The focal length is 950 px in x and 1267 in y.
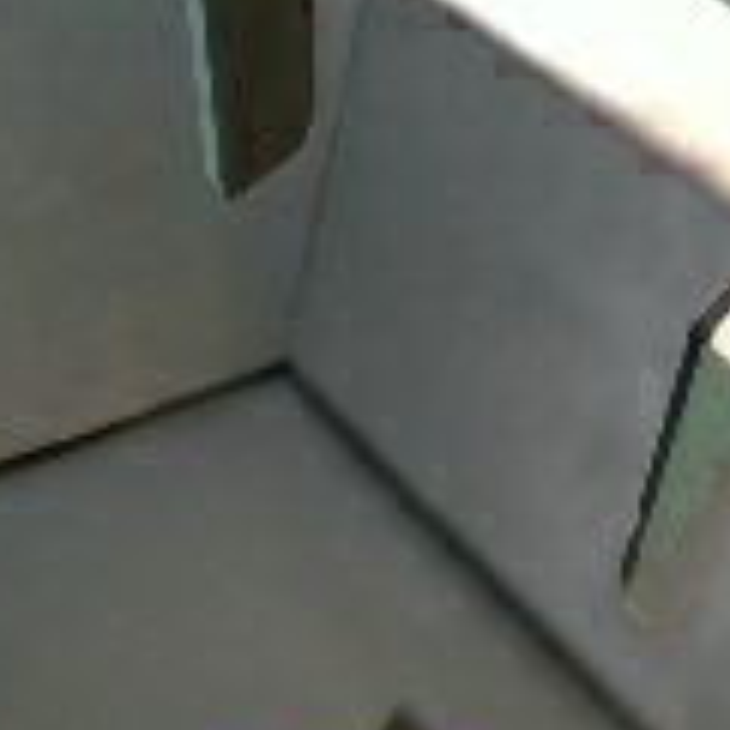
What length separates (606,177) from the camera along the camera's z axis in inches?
21.29

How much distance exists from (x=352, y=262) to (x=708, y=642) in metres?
0.262

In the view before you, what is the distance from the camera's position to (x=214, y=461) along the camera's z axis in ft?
1.651

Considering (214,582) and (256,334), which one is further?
(256,334)

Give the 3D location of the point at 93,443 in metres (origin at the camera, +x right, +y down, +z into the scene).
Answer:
(-0.139, 0.031, 0.488)

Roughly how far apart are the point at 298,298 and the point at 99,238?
129 mm

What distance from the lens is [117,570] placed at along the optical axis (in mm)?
430

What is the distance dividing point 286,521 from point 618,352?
18.7 centimetres

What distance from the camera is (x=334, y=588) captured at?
1.506 feet

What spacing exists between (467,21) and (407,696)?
33.4cm

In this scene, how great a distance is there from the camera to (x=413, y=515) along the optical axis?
514 millimetres

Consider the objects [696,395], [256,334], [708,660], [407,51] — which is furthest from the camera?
[407,51]

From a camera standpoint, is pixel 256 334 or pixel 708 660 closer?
pixel 708 660

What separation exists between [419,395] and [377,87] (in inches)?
6.50

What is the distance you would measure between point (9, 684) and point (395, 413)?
0.239m

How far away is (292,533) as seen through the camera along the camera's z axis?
480 mm

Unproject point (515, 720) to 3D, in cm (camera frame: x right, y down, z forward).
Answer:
(7.0, 12.4, 42.8)

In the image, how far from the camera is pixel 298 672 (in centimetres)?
41.5

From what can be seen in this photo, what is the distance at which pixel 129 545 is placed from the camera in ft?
1.452

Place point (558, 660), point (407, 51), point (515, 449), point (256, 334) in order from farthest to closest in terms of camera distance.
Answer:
point (407, 51)
point (256, 334)
point (515, 449)
point (558, 660)

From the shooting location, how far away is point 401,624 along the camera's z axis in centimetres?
45.4

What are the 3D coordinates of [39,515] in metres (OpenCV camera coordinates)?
(-0.152, 0.053, 0.440)

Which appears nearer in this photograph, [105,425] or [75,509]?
[75,509]
